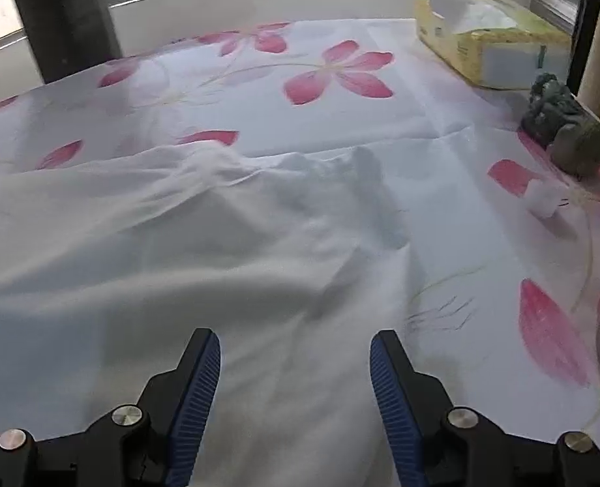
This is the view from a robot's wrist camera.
Is distance camera to pixel (362, 62) smaller than 30 inches? (yes/no) Yes
Tell me how far into the scene pixel (245, 405) sits, measured from the camera. Measure in inches. 5.5 inches
From where this photo was taken, how far away is pixel (535, 177), in inches? 7.6 inches
What's the camera depth reading for pixel (284, 321), in inches? 6.3 inches
Measure the straight-line distance from pixel (245, 405) to pixel (362, 62). Measure in inches. 10.5 inches
What's the range from the camera to pixel (300, 111), in inches? 10.1 inches
Say the depth of pixel (563, 6). Measure in inches. 49.5 inches
